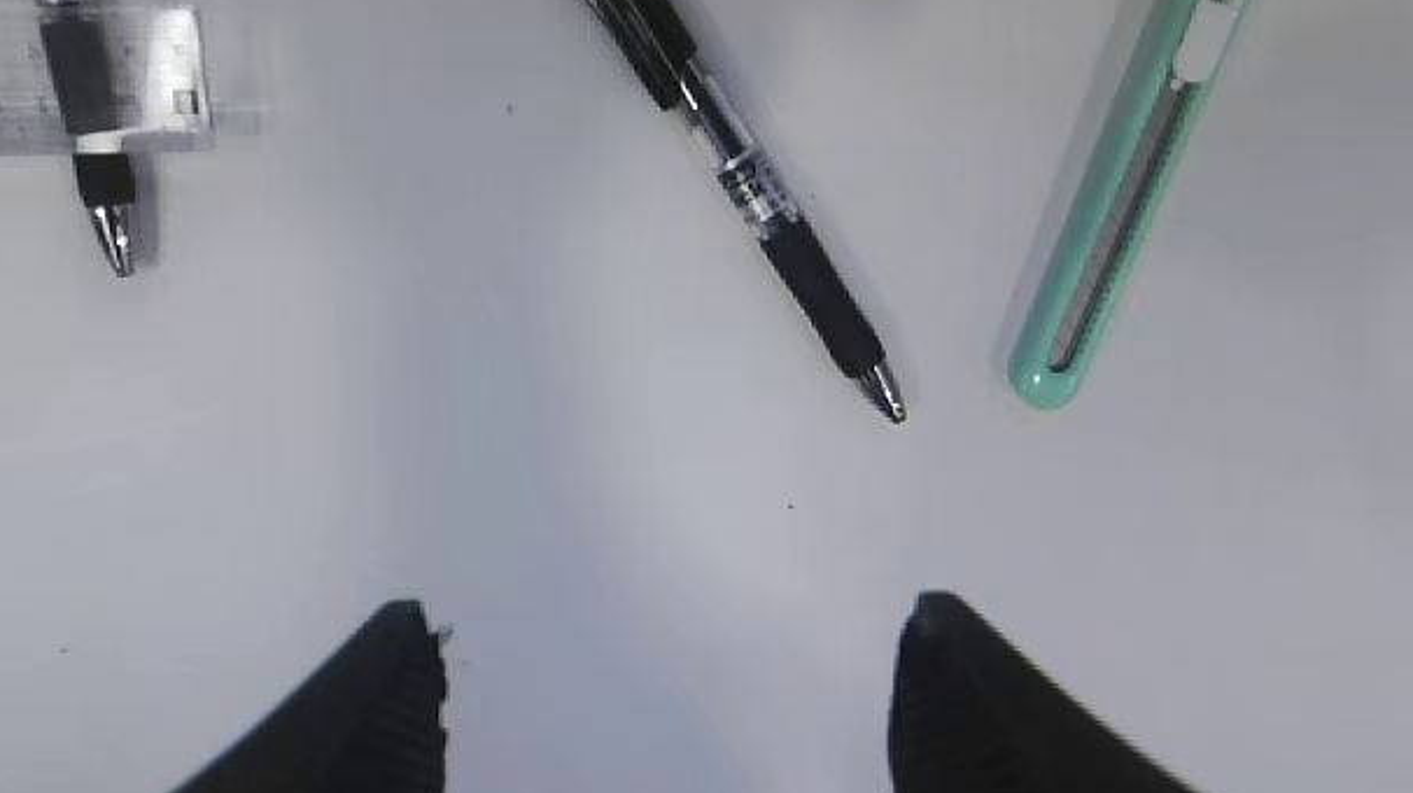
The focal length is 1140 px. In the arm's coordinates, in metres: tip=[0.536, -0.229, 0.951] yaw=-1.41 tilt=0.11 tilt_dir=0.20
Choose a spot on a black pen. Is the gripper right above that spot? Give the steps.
Black pen: pixel (73, 36)
Spot straight below the gripper: (650, 293)
Offset right in the picture ~ -0.122 m
Offset up in the picture ~ 0.056 m
Picture right, in the arm's axes = (cos(yaw), sin(yaw)) = (cos(-1.41), sin(-1.41)) = (0.160, -0.987)
Picture up, in the arm's axes = (-sin(yaw), cos(yaw)) = (0.987, 0.160)
Move = offset right * picture right + offset up * picture up = -0.122 * (0.160, -0.987) + 0.056 * (0.987, 0.160) = (0.036, 0.129) m
Target = tip + move = (0.536, -0.229) + (0.036, 0.129) = (0.572, -0.100) m
Distance to move = sqrt(0.036**2 + 0.129**2) = 0.134 m
Lined up (within 0.02 m)? 0.134 >= 0.02, so no
